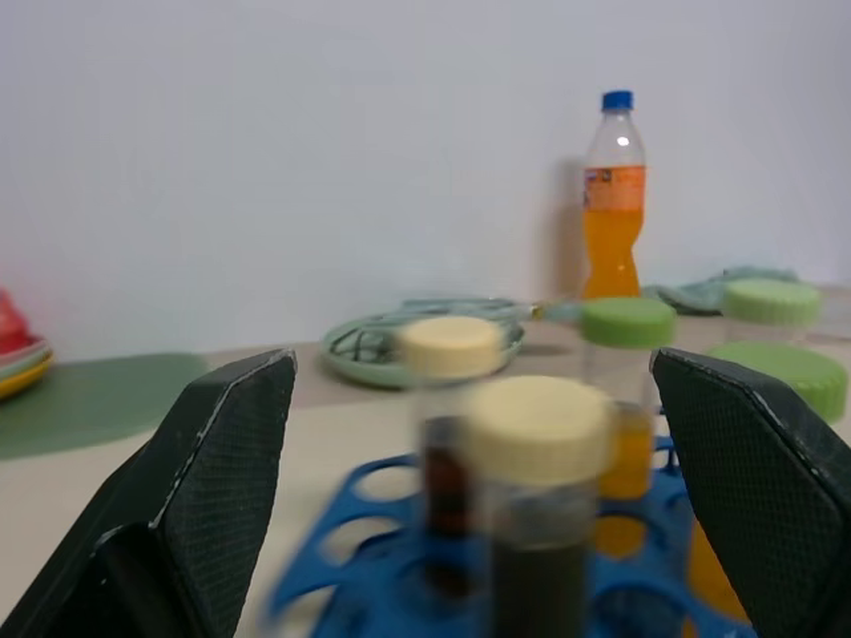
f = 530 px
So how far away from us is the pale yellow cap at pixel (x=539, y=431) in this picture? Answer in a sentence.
From where the picture was taken, the pale yellow cap at pixel (x=539, y=431) is about 11.8 cm away.

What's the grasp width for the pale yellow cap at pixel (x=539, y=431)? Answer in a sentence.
The width across the pale yellow cap at pixel (x=539, y=431) works out to 3.3 cm.

